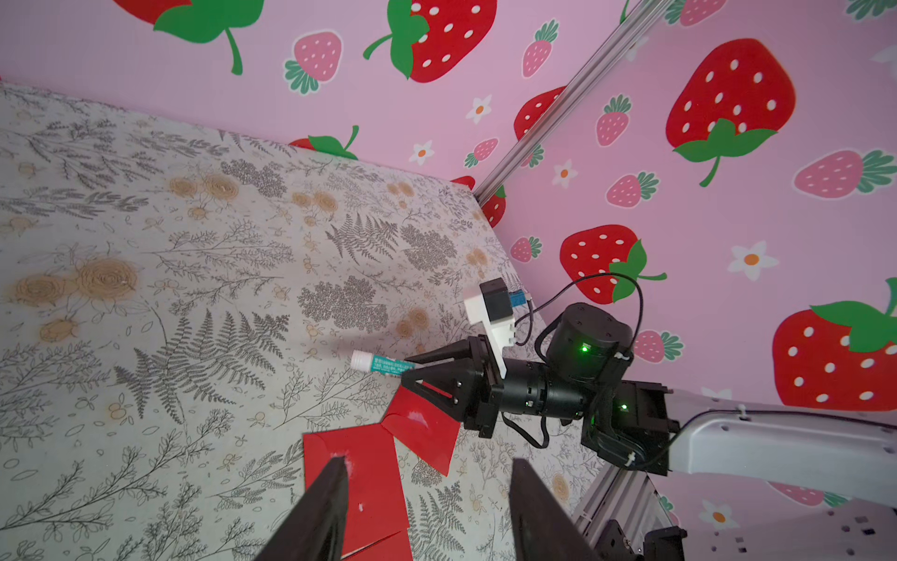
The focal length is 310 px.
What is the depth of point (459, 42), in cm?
50.2
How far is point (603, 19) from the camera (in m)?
0.61
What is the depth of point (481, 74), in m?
0.58
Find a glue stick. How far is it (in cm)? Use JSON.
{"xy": [369, 363], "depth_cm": 33.1}
